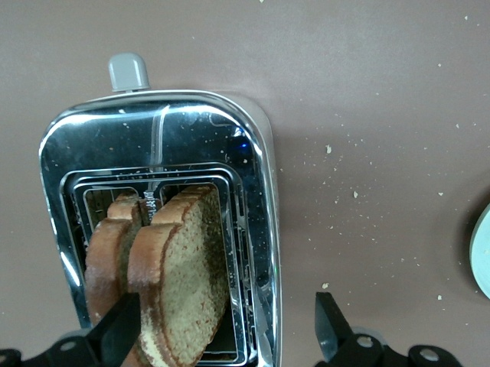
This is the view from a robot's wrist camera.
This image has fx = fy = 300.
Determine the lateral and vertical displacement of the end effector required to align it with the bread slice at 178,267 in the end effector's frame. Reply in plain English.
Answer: 29 mm left and 16 mm up should do it.
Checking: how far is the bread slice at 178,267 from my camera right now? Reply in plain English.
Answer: Roughly 169 mm.
